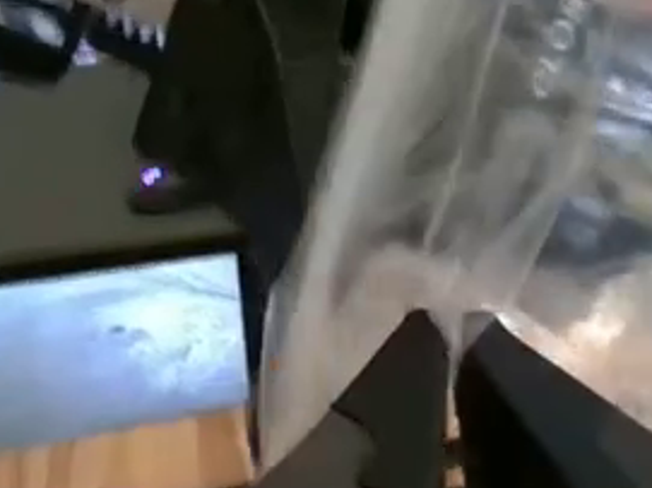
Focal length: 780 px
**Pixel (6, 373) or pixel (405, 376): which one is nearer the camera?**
pixel (405, 376)

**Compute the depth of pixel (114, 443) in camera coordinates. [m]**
0.750 m

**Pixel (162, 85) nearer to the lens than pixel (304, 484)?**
nope

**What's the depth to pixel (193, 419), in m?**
0.771 m

